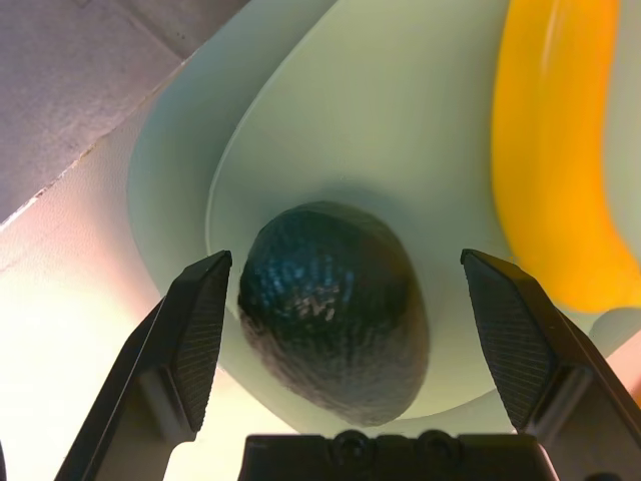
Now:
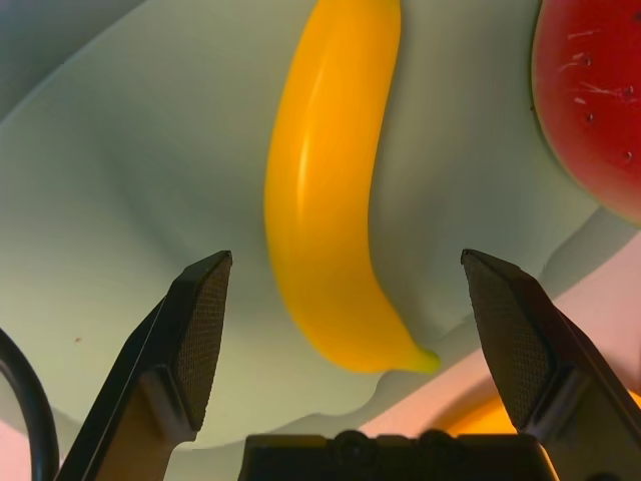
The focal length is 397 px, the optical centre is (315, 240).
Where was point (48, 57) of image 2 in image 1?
[286, 43]
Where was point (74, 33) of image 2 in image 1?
[307, 18]
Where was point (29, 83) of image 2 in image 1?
[272, 69]
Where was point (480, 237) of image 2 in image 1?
out of view
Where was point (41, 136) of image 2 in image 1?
[282, 116]
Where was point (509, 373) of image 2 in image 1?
on the gripper
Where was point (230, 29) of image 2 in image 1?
out of view
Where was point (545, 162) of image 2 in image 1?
out of view
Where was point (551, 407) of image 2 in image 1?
on the gripper
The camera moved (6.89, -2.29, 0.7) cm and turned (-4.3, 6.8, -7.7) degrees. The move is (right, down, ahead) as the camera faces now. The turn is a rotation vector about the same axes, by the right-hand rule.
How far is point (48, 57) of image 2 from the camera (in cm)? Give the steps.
In image 1: (286, 43)
Lens distortion: small
With the camera's turn undone = (286, 43) rotated by (4.3, -6.8, 7.7) degrees = (266, -4)
Parallax in x = 266 − 48 = 218 px
Pixels from centre = 266 − 315 = -49 px
Depth = (focal length × move right − pixels from centre × move ahead) / parallax = (397 × 6.89 − (-49) × 0.7) / 218 = (2735.33 − (-34.3)) / 218 = 2769.63 / 218 = 12.7 cm
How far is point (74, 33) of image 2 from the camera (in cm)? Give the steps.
In image 1: (307, 18)
Lens distortion: small
With the camera's turn undone = (307, 18) rotated by (4.3, -6.8, 7.7) degrees = (292, -26)
Parallax in x = 292 − 74 = 218 px
Pixels from centre = 292 − 315 = -23 px
Depth = (focal length × move right − pixels from centre × move ahead) / parallax = (397 × 6.89 − (-23) × 0.7) / 218 = (2735.33 − (-16.1)) / 218 = 2751.43 / 218 = 12.6 cm
